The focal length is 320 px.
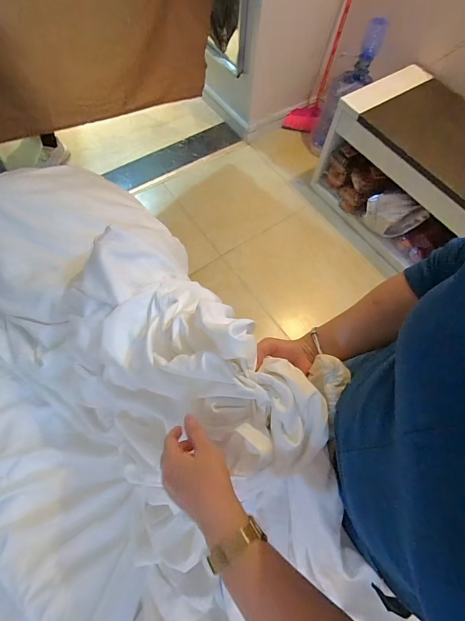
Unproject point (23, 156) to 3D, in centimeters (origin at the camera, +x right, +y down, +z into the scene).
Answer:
(-115.0, -84.8, 177.5)

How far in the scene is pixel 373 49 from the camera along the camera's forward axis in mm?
1615

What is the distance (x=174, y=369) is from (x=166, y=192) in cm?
161.5

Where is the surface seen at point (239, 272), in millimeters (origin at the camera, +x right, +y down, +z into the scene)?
(33, -189, 1603)

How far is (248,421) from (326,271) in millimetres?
1315

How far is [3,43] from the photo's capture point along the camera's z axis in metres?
1.19

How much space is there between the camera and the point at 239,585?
0.951ft

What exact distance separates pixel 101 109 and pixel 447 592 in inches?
71.55

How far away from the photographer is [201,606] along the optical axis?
21.86 inches

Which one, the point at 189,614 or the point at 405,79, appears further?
the point at 405,79

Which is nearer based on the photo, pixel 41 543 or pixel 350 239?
pixel 41 543

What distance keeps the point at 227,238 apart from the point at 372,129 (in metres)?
0.83

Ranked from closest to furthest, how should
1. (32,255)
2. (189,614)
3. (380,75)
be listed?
(189,614) → (32,255) → (380,75)

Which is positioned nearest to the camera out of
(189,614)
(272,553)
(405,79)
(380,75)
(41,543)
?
(272,553)

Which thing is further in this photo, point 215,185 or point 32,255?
point 215,185

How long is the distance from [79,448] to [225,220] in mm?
1378

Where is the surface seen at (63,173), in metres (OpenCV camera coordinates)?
(-0.493, -0.400, 0.943)

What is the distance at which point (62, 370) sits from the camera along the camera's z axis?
67.7 cm

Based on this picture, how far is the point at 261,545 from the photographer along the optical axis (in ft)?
1.02

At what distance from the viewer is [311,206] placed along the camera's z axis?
1848mm

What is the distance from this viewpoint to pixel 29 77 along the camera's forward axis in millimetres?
1310

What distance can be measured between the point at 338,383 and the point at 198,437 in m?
0.20

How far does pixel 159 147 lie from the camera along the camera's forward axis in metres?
2.01
